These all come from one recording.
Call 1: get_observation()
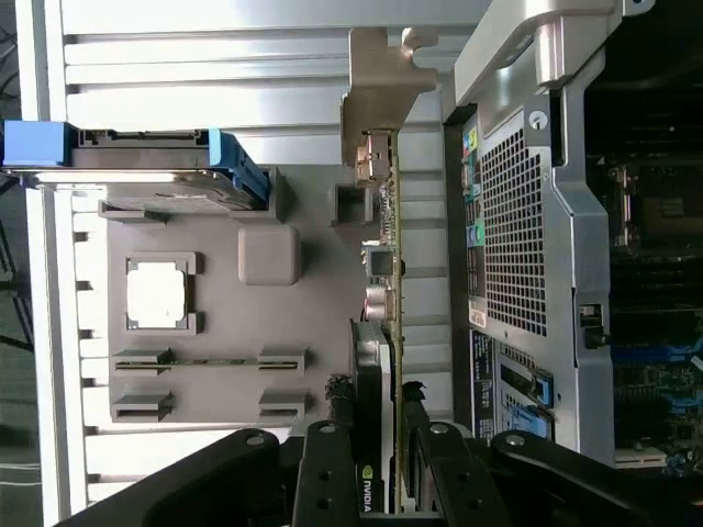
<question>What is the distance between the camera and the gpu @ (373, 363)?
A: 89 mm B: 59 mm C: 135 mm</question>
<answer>C</answer>
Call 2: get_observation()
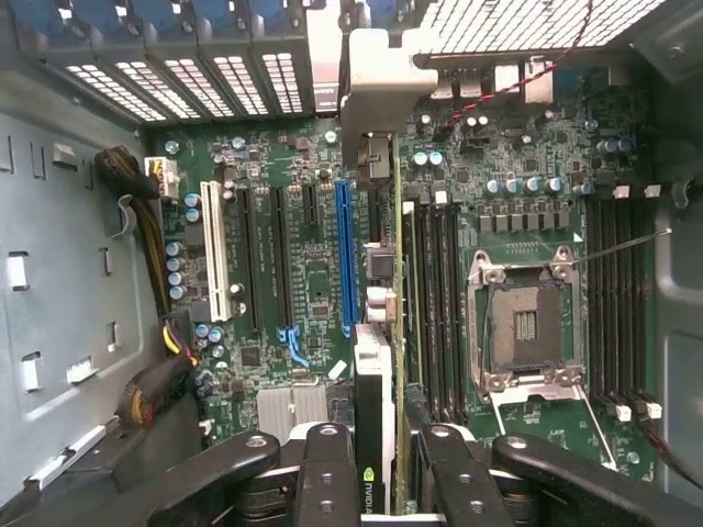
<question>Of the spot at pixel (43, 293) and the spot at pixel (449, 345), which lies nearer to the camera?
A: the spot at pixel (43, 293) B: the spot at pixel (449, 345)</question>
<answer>A</answer>
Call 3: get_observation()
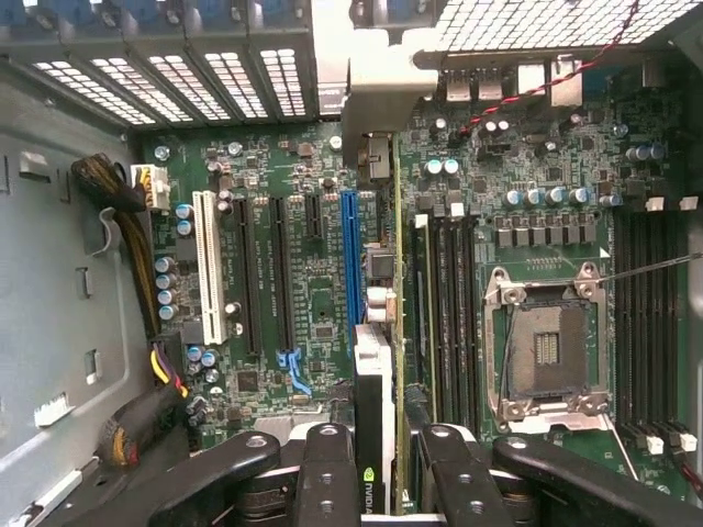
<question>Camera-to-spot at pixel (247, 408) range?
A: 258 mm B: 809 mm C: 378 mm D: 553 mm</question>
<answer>A</answer>
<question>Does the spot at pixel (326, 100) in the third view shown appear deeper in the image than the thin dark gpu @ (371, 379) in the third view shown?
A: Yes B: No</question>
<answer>A</answer>
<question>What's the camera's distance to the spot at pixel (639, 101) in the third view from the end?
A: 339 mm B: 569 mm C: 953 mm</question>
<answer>A</answer>
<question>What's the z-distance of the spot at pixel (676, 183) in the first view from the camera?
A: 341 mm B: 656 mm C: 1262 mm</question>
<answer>A</answer>
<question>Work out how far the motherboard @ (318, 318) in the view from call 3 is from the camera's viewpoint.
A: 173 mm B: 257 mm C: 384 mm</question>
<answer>B</answer>
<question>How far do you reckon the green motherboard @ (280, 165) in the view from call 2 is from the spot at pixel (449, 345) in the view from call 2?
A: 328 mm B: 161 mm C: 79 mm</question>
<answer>B</answer>
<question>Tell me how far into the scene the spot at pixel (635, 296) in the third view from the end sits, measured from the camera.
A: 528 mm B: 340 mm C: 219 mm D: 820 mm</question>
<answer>B</answer>
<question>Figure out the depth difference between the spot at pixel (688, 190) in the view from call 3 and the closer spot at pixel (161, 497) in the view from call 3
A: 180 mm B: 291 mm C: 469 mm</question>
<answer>A</answer>
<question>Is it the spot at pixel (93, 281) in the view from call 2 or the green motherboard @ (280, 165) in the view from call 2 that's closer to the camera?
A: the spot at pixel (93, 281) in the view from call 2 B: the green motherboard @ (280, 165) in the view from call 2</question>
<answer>A</answer>
